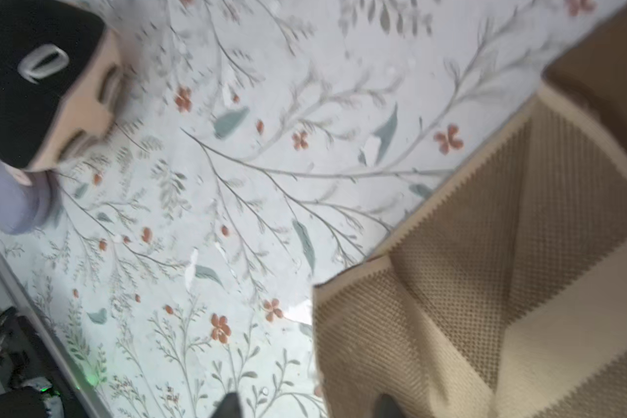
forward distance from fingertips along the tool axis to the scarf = 0.050 metres
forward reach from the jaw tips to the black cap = 0.164 metres
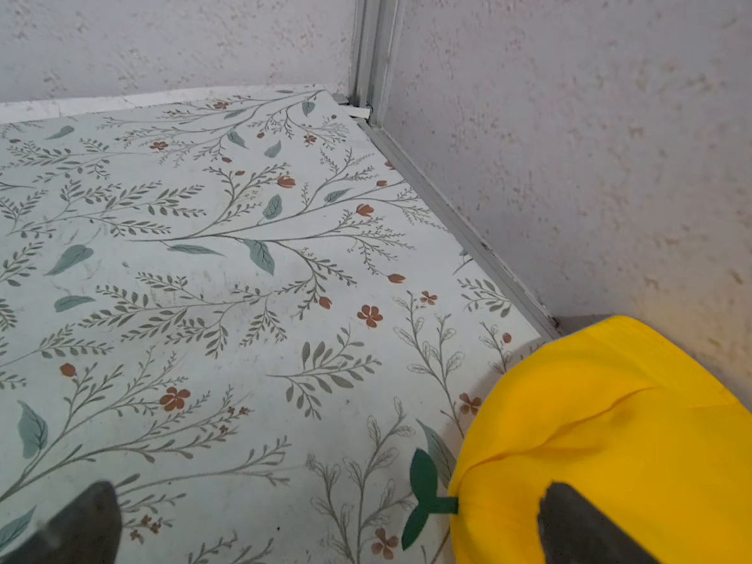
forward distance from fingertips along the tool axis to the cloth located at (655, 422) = 0.087 metres
